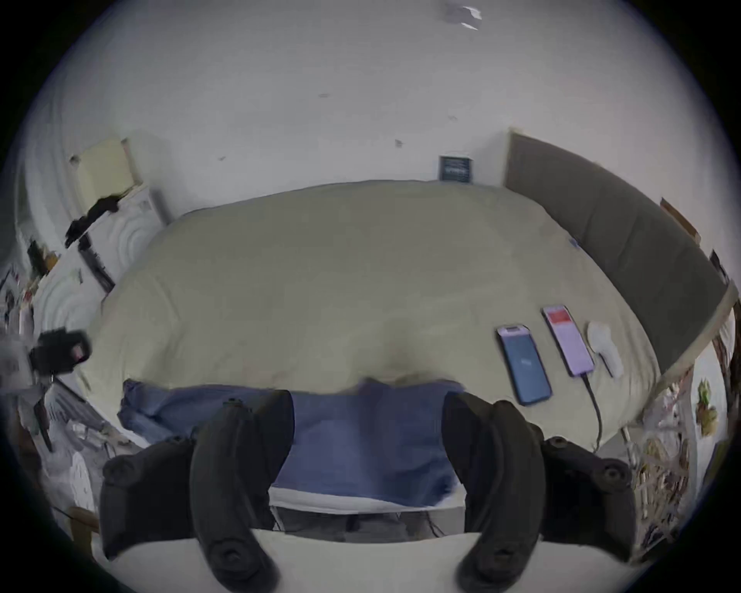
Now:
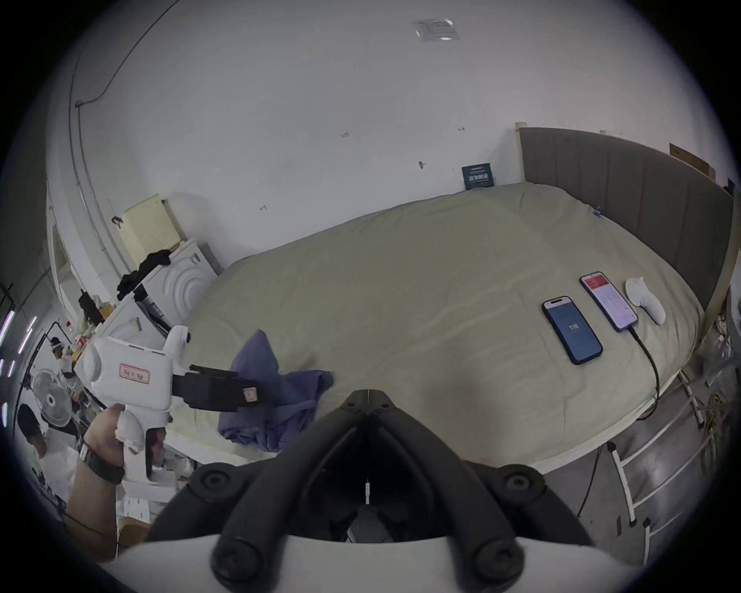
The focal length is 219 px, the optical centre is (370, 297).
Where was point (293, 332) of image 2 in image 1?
[223, 310]
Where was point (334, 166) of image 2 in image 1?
[307, 127]
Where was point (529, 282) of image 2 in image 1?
[487, 300]
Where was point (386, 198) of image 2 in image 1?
[355, 170]
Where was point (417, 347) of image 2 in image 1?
[351, 354]
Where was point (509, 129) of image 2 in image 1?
[501, 131]
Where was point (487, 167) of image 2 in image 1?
[468, 163]
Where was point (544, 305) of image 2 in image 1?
[499, 330]
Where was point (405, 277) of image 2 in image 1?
[354, 266]
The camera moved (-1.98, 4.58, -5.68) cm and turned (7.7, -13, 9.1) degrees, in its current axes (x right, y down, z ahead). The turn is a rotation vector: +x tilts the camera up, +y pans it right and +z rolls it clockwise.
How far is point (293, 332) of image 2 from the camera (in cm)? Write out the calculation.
In image 1: (223, 310)
Lens distortion: too large to triangulate
Depth: about 53.5 cm
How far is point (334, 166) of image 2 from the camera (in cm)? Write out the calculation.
In image 1: (307, 127)
Lens distortion: too large to triangulate
Depth: about 105.7 cm
